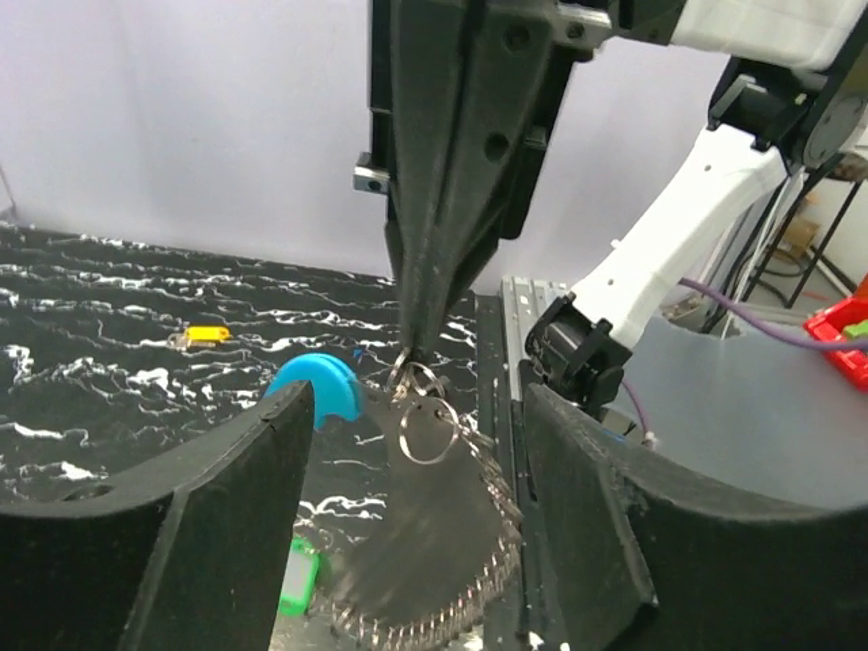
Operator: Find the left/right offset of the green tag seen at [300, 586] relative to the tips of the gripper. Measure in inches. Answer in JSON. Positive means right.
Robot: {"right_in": -3.5}
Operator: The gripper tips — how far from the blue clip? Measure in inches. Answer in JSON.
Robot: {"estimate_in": 2.2}
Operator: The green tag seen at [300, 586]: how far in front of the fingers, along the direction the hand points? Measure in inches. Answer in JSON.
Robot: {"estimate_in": 0.9}
